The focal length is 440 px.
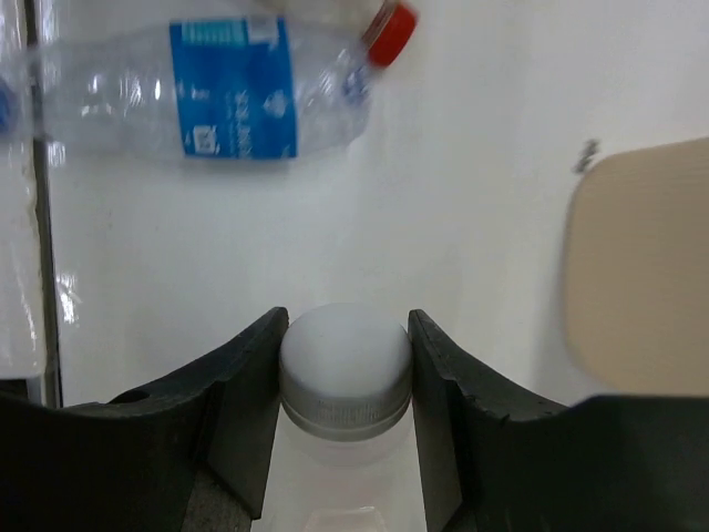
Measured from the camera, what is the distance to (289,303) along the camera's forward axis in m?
0.310

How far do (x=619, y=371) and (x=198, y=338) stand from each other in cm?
30.3

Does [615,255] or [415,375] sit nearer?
[415,375]

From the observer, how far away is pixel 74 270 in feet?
0.894

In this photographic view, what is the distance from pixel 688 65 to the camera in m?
0.361

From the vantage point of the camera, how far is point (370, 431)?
118 mm

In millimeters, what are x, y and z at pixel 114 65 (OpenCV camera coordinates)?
(-130, -102, 223)

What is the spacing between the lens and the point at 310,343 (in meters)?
0.124

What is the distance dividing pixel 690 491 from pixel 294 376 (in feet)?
0.320

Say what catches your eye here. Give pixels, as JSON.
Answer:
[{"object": "white-capped clear plastic bottle", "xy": [345, 375]}]

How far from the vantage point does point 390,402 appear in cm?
11.7

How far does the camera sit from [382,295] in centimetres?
32.6

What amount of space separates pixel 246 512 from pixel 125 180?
0.788 feet

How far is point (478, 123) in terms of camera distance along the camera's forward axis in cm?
32.3

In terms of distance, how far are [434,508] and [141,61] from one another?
0.799 feet

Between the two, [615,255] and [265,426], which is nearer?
[265,426]

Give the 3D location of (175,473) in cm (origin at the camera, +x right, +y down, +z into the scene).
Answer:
(-2.7, 3.0, 6.2)

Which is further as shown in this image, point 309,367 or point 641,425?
point 309,367
